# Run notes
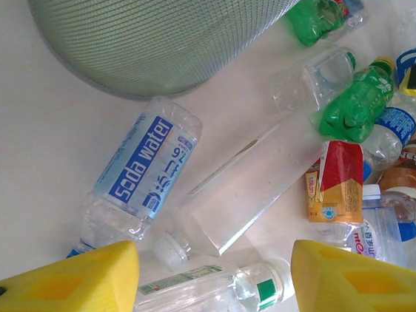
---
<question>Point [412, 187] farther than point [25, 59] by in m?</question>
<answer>0.078 m</answer>
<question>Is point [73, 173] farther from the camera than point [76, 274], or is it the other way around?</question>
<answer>point [73, 173]</answer>
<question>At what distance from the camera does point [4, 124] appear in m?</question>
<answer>0.249 m</answer>
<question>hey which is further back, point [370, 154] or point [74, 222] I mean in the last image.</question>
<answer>point [370, 154]</answer>
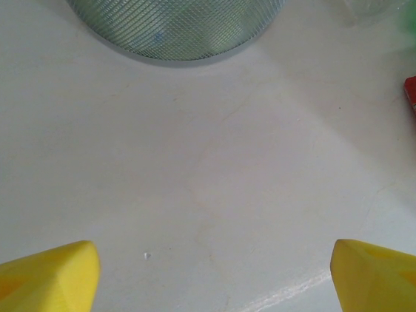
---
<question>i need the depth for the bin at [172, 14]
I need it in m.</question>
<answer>0.181 m</answer>
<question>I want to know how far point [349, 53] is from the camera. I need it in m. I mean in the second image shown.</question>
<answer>0.277 m</answer>
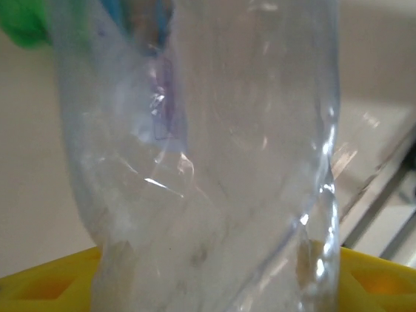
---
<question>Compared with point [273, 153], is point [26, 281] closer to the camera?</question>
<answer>yep</answer>
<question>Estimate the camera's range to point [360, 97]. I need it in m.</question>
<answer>0.217 m</answer>
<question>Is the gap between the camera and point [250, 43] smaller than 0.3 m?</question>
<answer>yep</answer>
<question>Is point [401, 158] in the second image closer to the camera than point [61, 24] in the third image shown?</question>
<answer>nope</answer>
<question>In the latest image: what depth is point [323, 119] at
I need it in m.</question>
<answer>0.230 m</answer>
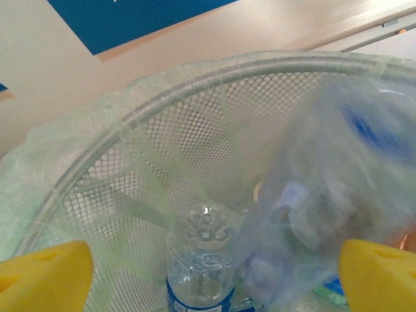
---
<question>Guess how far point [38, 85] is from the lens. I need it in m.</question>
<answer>0.395 m</answer>
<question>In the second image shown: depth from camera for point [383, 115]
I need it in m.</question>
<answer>0.271 m</answer>
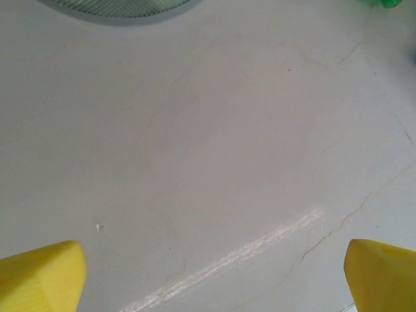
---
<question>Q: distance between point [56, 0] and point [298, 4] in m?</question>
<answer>0.212 m</answer>
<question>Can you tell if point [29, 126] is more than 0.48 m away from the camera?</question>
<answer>nope</answer>
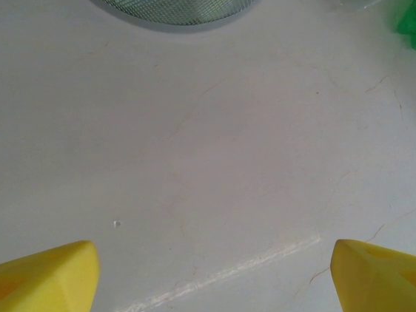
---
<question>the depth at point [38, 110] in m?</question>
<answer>0.216 m</answer>
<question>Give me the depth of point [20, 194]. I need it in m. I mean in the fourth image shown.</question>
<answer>0.129 m</answer>
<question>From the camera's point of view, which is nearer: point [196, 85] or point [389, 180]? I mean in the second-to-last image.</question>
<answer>point [196, 85]</answer>
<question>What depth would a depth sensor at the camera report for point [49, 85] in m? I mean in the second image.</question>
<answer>0.243 m</answer>
